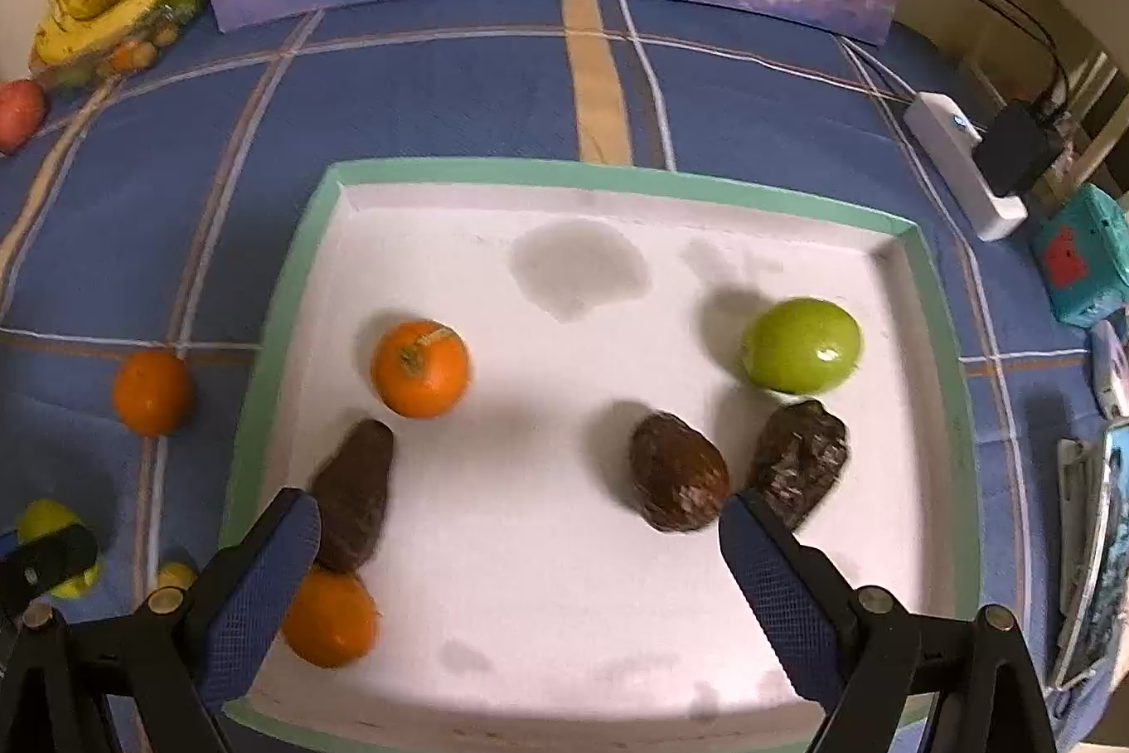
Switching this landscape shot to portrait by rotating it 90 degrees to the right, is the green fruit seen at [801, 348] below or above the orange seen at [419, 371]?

below

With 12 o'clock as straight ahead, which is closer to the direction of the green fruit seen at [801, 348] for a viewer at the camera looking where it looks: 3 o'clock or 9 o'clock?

3 o'clock

